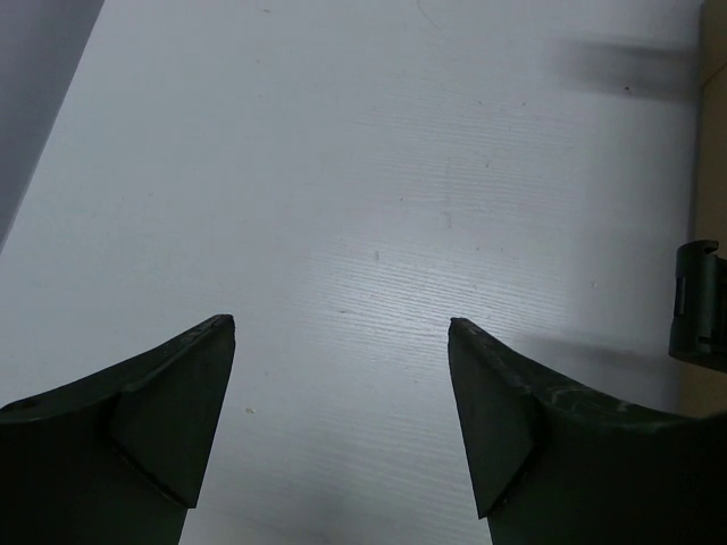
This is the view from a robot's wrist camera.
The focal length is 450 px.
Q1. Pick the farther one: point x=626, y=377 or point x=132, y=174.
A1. point x=132, y=174

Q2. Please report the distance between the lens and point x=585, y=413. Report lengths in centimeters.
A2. around 7.0cm

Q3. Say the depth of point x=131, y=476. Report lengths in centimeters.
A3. around 8.4cm

